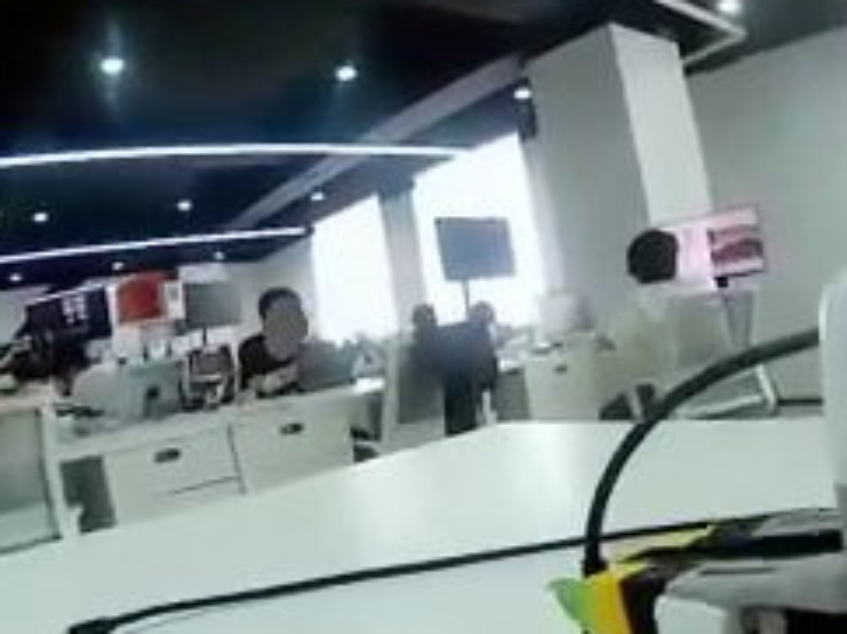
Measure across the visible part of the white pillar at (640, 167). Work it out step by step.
Actual size ~ 107.8 cm
Edge pixels: (536, 185), (702, 157)
Apparent size = sqrt((702 - 536)**2 + (185 - 157)**2) = 168 px
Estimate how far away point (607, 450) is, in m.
0.733
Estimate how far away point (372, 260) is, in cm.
643.5
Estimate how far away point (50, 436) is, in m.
1.694
